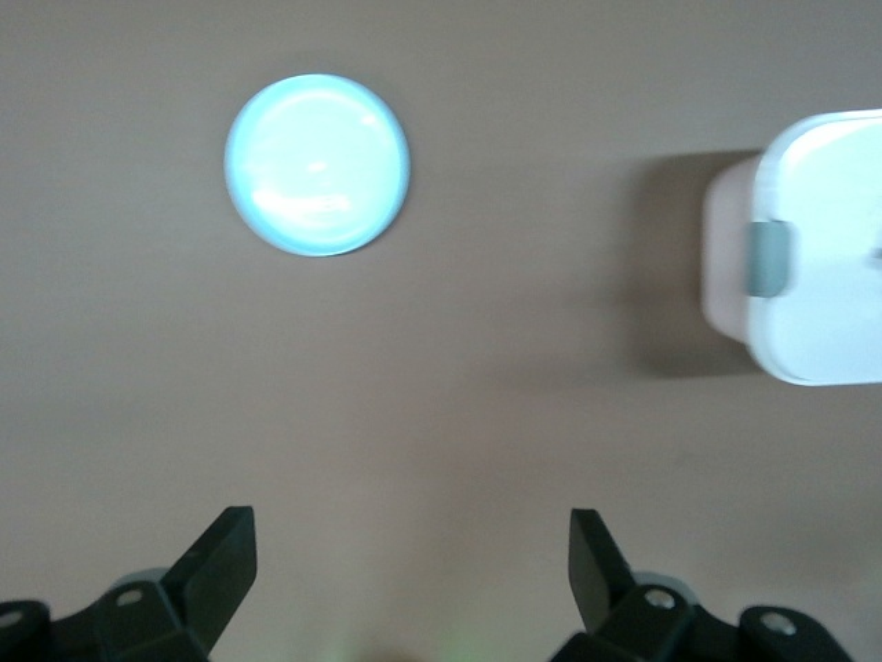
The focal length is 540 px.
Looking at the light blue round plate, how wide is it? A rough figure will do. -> 19 centimetres
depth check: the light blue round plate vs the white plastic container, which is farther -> The light blue round plate
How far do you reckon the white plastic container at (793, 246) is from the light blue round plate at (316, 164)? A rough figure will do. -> 47 centimetres
